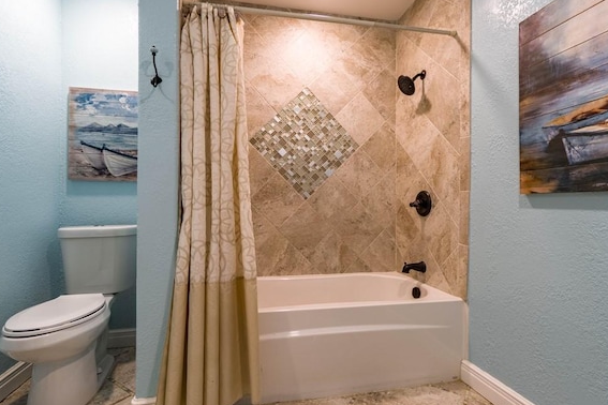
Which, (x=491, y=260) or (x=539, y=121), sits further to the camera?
(x=491, y=260)

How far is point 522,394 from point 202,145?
5.90 feet

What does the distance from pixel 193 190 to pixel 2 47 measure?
52.3 inches

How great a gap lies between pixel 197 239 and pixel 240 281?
0.96ft

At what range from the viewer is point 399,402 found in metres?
1.49

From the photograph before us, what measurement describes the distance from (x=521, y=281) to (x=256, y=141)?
175 cm

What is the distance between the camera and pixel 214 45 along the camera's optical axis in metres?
1.43

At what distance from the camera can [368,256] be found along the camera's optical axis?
94.3 inches

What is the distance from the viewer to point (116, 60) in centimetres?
215

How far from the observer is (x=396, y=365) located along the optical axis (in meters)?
1.60

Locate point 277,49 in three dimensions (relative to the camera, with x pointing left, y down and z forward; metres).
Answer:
(0.20, -1.11, 2.27)

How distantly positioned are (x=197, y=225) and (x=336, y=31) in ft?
6.15

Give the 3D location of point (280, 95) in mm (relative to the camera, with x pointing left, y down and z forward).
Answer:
(173, -774, 2261)

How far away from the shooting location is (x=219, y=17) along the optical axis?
1472 mm

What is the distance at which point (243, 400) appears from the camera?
1.46m

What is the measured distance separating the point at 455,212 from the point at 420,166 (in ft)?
1.50

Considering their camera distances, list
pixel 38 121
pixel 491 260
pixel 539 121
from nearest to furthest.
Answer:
pixel 539 121, pixel 491 260, pixel 38 121

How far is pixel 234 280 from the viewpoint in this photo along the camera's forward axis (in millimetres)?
1388

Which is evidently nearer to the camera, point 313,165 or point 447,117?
point 447,117

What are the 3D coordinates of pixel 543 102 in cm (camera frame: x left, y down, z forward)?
(-98, -41, 129)

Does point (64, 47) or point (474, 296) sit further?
point (64, 47)

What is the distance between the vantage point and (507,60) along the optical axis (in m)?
1.48

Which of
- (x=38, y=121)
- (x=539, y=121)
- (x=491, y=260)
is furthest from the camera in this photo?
(x=38, y=121)
